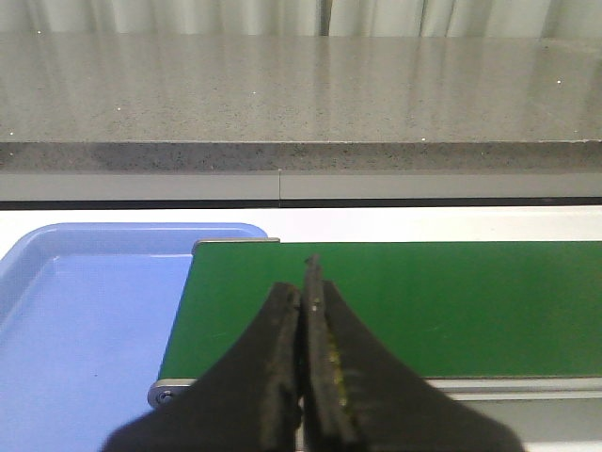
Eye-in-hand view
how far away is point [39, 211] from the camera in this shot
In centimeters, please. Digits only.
59.0
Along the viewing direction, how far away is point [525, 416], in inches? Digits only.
12.8
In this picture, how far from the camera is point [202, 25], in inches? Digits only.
42.0
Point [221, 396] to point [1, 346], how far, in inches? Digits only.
16.7
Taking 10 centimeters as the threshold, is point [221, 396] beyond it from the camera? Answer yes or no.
No
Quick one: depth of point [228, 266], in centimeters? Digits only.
39.7
